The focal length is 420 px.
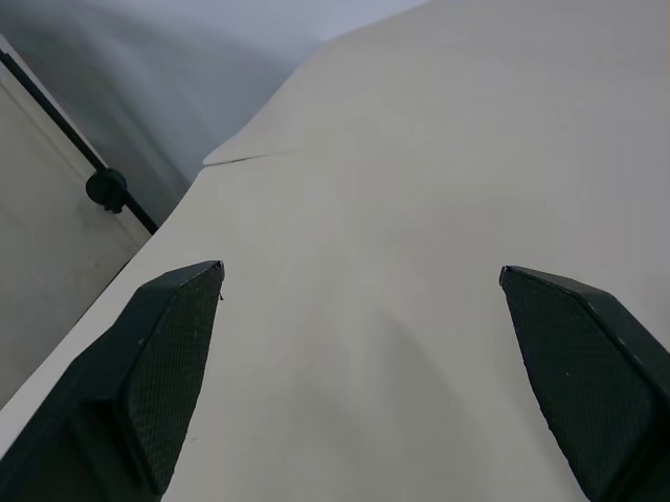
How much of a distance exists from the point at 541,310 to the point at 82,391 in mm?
83

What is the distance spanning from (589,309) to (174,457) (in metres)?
0.077

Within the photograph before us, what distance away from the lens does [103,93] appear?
0.855 m

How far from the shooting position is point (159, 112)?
0.853 m

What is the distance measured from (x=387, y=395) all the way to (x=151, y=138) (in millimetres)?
896

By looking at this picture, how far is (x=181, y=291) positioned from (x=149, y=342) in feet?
0.047

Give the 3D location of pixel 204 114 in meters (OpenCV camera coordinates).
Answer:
(-0.262, -0.283, 0.839)

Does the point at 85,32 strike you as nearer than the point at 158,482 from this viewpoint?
No

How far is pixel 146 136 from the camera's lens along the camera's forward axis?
88.4 cm

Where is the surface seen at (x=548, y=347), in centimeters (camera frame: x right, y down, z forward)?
(4.3, 1.9, 8.1)

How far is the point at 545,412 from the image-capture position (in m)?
0.081

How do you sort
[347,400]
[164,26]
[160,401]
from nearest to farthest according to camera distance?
[160,401]
[347,400]
[164,26]

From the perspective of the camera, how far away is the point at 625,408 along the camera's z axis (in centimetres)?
6.1

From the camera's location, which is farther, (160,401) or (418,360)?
(418,360)

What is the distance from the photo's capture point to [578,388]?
71 mm

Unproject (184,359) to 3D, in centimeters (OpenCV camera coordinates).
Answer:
(-2.8, 2.0, 7.7)

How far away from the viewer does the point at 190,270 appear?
9.1 centimetres

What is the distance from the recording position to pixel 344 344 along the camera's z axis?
169 mm

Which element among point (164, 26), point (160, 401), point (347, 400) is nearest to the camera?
point (160, 401)

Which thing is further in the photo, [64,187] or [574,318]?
[64,187]

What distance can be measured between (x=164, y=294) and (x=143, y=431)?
0.023 meters

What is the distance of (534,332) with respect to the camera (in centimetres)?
8.7
